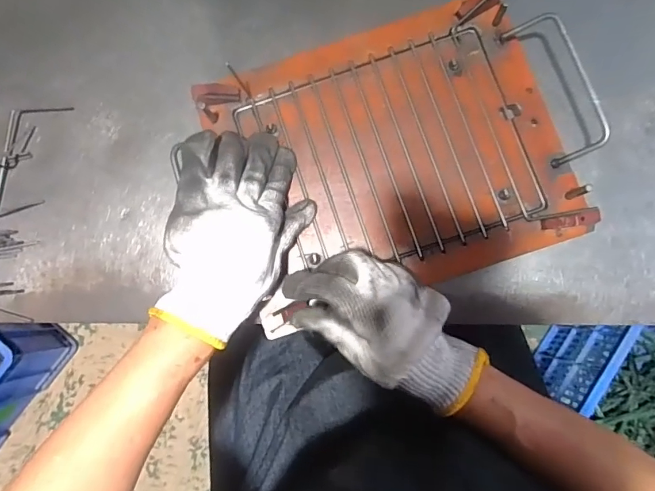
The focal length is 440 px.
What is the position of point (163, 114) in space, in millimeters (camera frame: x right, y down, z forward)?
(-162, -129, 430)

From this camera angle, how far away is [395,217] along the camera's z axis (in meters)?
0.401

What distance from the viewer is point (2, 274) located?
429 mm

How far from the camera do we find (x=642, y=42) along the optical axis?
40.6cm

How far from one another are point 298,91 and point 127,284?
0.808 ft

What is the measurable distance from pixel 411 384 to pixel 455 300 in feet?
0.343

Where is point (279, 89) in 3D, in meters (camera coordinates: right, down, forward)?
(-0.046, -0.149, 0.415)

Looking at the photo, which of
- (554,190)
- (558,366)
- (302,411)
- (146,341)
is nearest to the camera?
(146,341)

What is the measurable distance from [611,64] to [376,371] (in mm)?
359

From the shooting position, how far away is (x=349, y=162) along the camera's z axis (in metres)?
0.407

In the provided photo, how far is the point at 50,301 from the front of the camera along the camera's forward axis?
1.395ft

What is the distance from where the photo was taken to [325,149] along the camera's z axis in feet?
1.341

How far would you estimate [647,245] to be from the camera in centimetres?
39.3

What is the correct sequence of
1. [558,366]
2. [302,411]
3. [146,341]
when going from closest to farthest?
[146,341] → [302,411] → [558,366]

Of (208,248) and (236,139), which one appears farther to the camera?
(236,139)

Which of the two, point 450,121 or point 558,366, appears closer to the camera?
point 450,121

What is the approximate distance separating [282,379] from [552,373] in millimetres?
703

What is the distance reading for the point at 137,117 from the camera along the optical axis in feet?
1.423

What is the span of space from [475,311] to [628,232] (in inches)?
5.99

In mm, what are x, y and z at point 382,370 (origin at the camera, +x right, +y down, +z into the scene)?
(40, 90, 322)

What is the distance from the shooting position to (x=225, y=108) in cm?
41.6

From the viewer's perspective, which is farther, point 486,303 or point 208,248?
point 486,303

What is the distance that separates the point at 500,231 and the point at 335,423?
24.0 cm
